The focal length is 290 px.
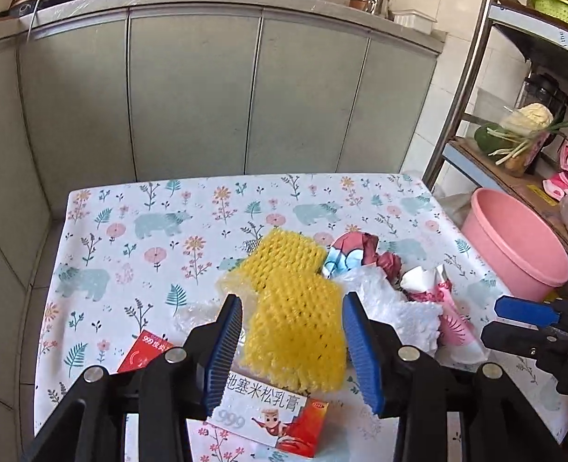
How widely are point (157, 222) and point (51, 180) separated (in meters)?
0.830

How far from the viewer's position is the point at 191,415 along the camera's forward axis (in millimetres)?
65

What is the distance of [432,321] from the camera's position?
16.6 cm

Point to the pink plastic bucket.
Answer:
[516,246]

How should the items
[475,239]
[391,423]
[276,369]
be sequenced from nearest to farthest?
[276,369] < [391,423] < [475,239]

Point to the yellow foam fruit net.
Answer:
[292,313]

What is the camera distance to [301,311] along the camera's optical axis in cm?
16.5

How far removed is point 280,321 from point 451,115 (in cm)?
68.8

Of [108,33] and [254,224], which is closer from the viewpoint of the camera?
[254,224]

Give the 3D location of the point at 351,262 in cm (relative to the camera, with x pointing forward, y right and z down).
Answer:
(22.7, 5.5, 2.6)

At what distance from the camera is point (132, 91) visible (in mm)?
701

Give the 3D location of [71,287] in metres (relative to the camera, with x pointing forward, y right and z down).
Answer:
(0.209, -0.197, 0.052)

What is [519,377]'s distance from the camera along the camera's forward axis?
0.192 metres

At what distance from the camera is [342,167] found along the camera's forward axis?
1.194 meters

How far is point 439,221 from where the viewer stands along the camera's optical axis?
1.225 feet

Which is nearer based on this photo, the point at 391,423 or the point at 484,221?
the point at 391,423

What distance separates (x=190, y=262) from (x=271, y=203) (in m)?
0.129

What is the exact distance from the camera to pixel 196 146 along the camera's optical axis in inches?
35.70

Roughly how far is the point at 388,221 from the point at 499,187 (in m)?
0.367
